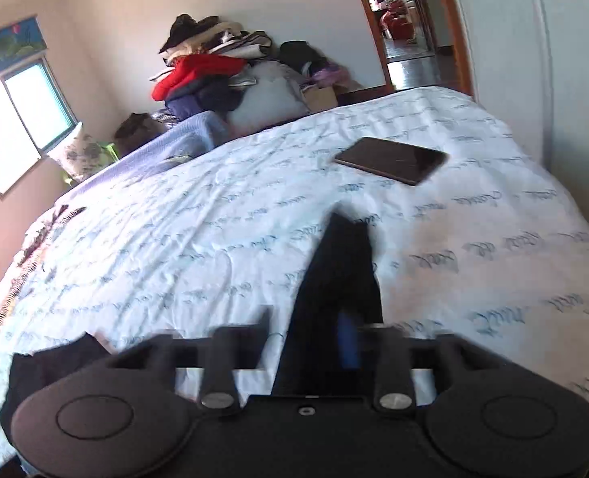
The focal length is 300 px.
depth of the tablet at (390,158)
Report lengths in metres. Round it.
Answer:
0.37
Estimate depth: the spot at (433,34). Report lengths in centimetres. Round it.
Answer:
287
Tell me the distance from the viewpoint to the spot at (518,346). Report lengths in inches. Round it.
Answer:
6
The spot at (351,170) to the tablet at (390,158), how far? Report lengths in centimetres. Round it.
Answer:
5
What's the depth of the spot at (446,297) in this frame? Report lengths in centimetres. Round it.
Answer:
20
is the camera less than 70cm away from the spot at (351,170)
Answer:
yes
